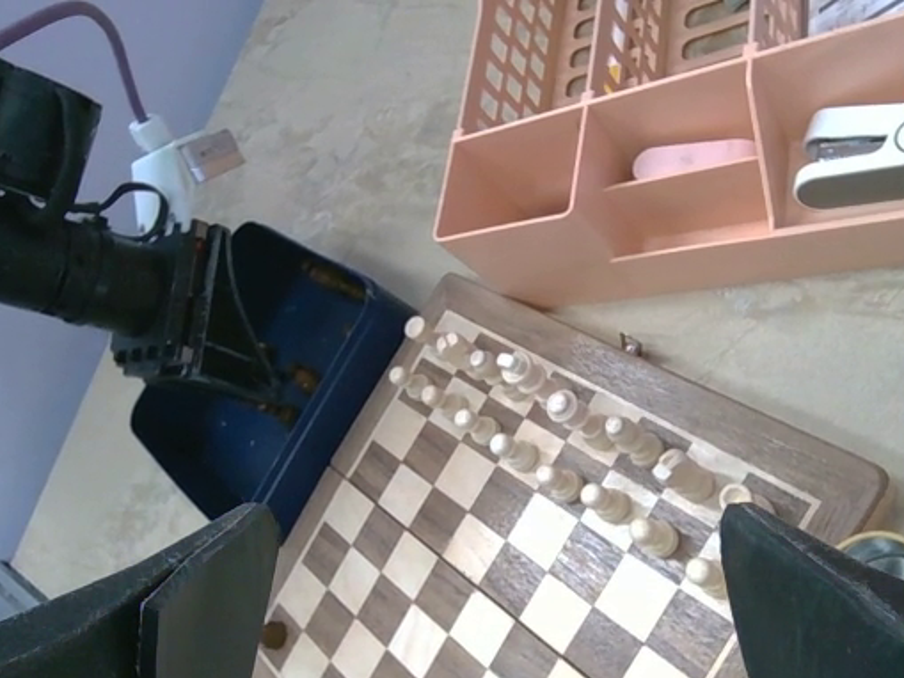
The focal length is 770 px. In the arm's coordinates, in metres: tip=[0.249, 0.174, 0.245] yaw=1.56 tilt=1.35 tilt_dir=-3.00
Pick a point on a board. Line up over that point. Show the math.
Board: pixel (519, 646)
Where the gripper would land: (792, 647)
Gap right in the image ≈ -0.129 m
Gap up in the image ≈ 0.011 m
Image right, in the arm's axes = (cos(yaw), sin(yaw)) = (cos(1.56), sin(1.56)) = (0.011, 1.000)
Image up, in the arm's axes = (-sin(yaw), cos(yaw)) = (-1.000, 0.011)
Move = gap right * image right + gap up * image up = -0.129 * (0.011, 1.000) + 0.011 * (-1.000, 0.011) = (-0.012, -0.129) m
Target = tip + move = (0.249, 0.174) + (-0.012, -0.129) = (0.237, 0.045) m
Distance to move = sqrt((-0.012)^2 + (-0.129)^2) = 0.130 m
Lined up already (within 0.02 m)? 0.130 >= 0.02, so no
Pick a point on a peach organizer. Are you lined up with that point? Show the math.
Peach organizer: pixel (608, 78)
Where the gripper would land: (792, 647)
Gap right in the image ≈ -0.039 m
Gap up in the image ≈ 0.289 m
Image right, in the arm's axes = (cos(yaw), sin(yaw)) = (cos(1.56), sin(1.56)) = (0.011, 1.000)
Image up, in the arm's axes = (-sin(yaw), cos(yaw)) = (-1.000, 0.011)
Move = gap right * image right + gap up * image up = -0.039 * (0.011, 1.000) + 0.289 * (-1.000, 0.011) = (-0.289, -0.036) m
Target = tip + move = (0.249, 0.174) + (-0.289, -0.036) = (-0.040, 0.138) m
Distance to move = sqrt((-0.289)^2 + (-0.036)^2) = 0.291 m
Lined up (within 0.02 m)? 0.291 >= 0.02, so no
